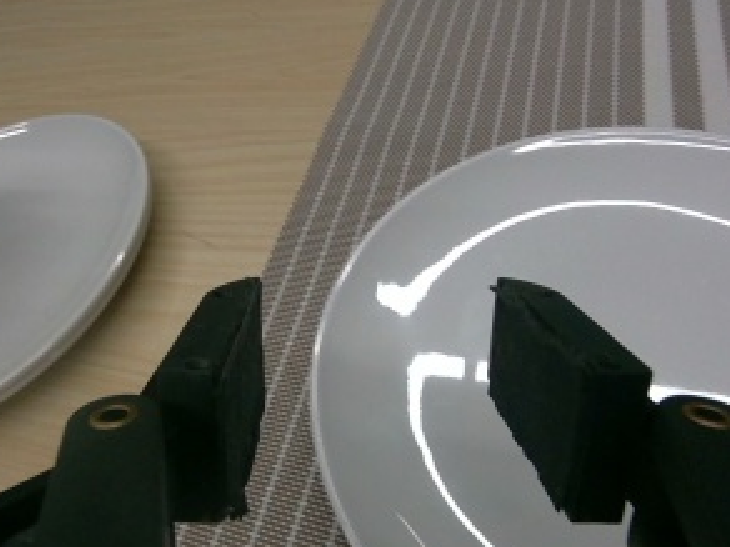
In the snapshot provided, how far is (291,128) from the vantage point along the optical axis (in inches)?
11.96

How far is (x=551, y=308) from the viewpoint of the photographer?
0.284ft

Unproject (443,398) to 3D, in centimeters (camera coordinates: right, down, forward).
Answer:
(2.7, 4.3, 18.8)

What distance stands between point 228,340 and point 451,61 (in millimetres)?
276

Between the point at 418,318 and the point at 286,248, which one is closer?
the point at 418,318

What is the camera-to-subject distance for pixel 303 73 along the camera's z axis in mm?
334

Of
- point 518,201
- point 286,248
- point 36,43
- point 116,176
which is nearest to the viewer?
point 518,201

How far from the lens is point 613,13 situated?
30.4 cm

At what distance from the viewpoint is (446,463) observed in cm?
17.4

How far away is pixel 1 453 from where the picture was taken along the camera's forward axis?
0.212 metres

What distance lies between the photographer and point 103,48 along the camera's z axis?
0.414 meters

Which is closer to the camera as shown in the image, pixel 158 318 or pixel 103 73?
pixel 158 318

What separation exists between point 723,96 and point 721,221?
77mm

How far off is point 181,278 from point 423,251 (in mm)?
115

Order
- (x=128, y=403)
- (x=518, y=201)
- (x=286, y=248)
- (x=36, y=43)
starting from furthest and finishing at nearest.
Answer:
(x=36, y=43) > (x=286, y=248) > (x=518, y=201) > (x=128, y=403)

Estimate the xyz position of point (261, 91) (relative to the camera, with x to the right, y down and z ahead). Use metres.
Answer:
(-0.064, -0.113, 0.333)

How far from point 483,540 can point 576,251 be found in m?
0.113

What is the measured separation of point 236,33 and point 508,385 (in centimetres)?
36.7

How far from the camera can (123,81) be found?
14.78 inches

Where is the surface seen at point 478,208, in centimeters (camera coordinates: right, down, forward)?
(4.6, -2.6, 22.6)

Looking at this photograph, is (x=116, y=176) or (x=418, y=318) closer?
(x=418, y=318)

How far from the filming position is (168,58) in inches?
15.02
